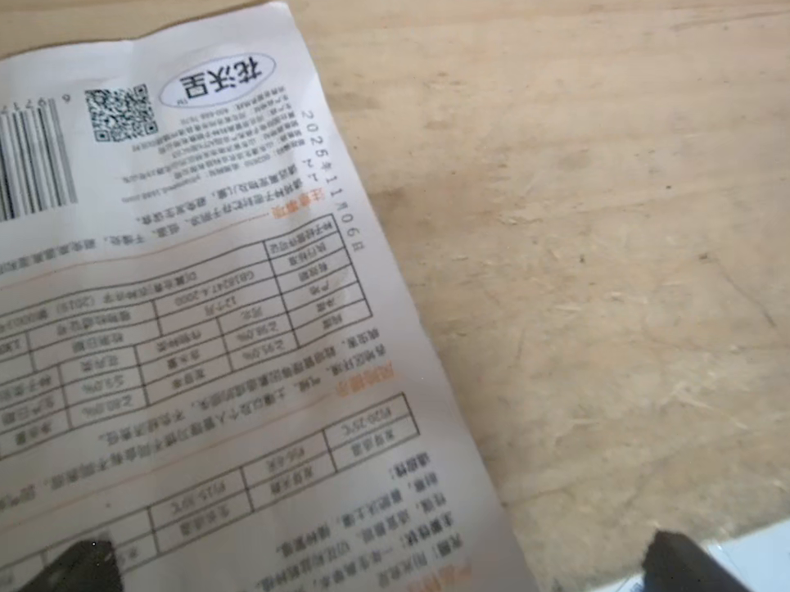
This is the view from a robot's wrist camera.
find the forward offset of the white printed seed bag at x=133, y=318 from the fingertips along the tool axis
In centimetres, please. About 3.7 centimetres.
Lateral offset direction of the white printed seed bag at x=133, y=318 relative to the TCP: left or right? Left.
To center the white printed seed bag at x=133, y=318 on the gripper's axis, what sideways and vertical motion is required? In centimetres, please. Left by 5.4 centimetres, then up by 2.2 centimetres.
